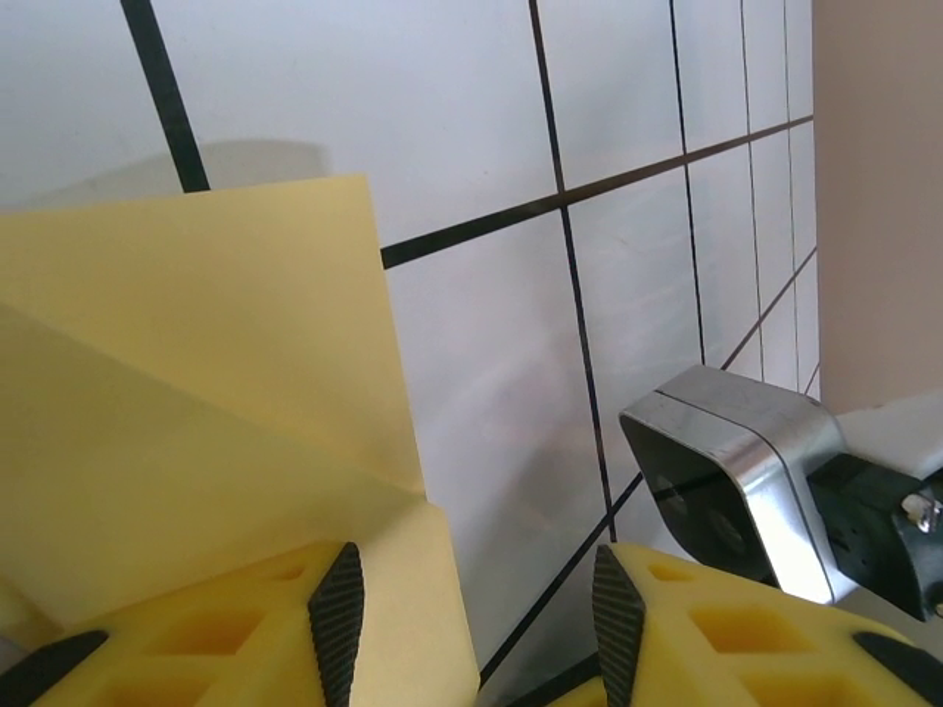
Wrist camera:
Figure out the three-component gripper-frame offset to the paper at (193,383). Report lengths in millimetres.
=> 39 mm left; 34 mm up; 0 mm back
